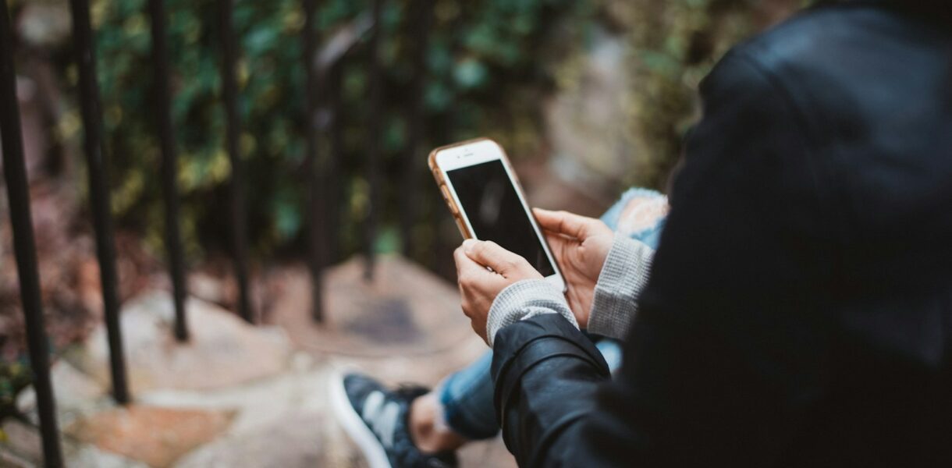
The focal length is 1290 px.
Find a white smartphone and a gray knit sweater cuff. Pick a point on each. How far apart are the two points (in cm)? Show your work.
White smartphone: pixel (491, 200), depth ≈ 97.5 cm
Gray knit sweater cuff: pixel (619, 287), depth ≈ 96.7 cm
Difference across the image ≈ 11.6 cm
Depth difference = 97.5 - 96.7 = 0.8 cm
Straight-line distance = √(difference across the image² + depth difference²) = √(11.6² + 0.8²) = 11.6 cm
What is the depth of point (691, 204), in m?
0.771
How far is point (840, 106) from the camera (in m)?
0.744
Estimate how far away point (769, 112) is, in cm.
75.2
